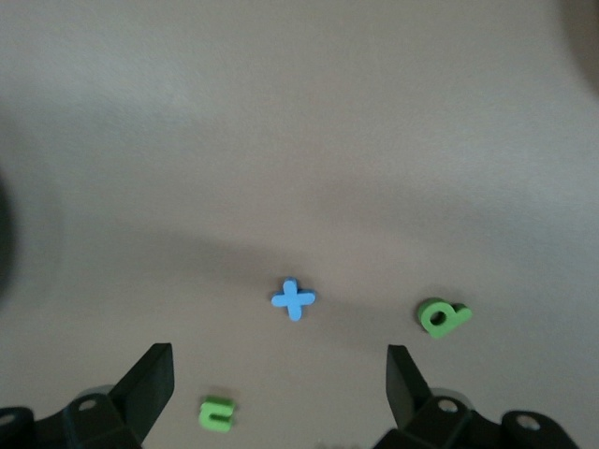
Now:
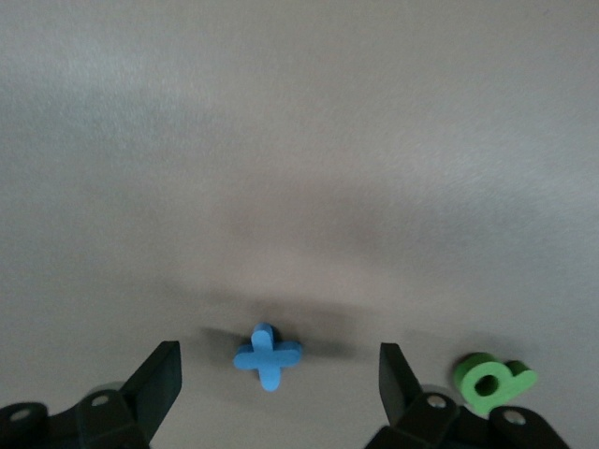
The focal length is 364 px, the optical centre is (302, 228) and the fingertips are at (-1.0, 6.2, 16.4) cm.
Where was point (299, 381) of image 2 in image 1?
[314, 313]
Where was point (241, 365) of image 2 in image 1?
[276, 303]
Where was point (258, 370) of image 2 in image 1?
[287, 307]
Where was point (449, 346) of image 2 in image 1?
[414, 293]
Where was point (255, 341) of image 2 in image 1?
[285, 288]
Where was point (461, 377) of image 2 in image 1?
[421, 312]
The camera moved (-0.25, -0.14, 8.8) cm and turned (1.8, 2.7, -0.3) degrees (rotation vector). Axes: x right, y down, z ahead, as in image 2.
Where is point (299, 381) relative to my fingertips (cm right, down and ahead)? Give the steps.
In image 1: (314, 313)
Lens distortion: small
With the camera's turn undone = (314, 313) rotated by (-1.8, -2.7, 0.3) degrees = (296, 325)
Shift in y = 325 − 381 = -56 px
Pixels from centre = 325 − 228 = 97 px
Depth = (focal length × move down − pixels from centre × move ahead) ÷ shift = (364 × (-0.14) − 97 × 8.8) ÷ (-56) = (-50.96 − 853.6) ÷ (-56) = -904.56 ÷ (-56) = 16.2 cm
Right of the camera = (x − centre x) × depth ÷ focal length = (299 − 302) × 16.2 ÷ 364 = -0.1 cm
Down from the camera = (y − centre y) × depth ÷ focal length = (381 − 228) × 16.2 ÷ 364 = 6.8 cm
Offset = (right, down, depth) − fingertips = (-0.1, 6.8, 16.2) − (-1.0, 6.2, 16.4) = (0.9, 0.6, -0.2) cm
Between the fingers? yes
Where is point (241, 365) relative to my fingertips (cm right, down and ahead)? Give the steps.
In image 1: (276, 303)
Lens distortion: small
With the camera's turn undone = (276, 303) rotated by (-1.8, -2.7, 0.3) degrees = (258, 315)
Shift in y = 315 − 365 = -50 px
Pixels from centre = 315 − 228 = 87 px
Depth = (focal length × move down − pixels from centre × move ahead) ÷ shift = (364 × (-0.14) − 87 × 8.8) ÷ (-50) = (-50.96 − 765.6) ÷ (-50) = -816.56 ÷ (-50) = 16.3 cm
Right of the camera = (x − centre x) × depth ÷ focal length = (241 − 302) × 16.3 ÷ 364 = -2.7 cm
Down from the camera = (y − centre y) × depth ÷ focal length = (365 − 228) × 16.3 ÷ 364 = 6.1 cm
Offset = (right, down, depth) − fingertips = (-2.7, 6.1, 16.3) − (-1.0, 6.2, 16.4) = (-1.7, -0.1, -0.1) cm
Between the fingers? yes
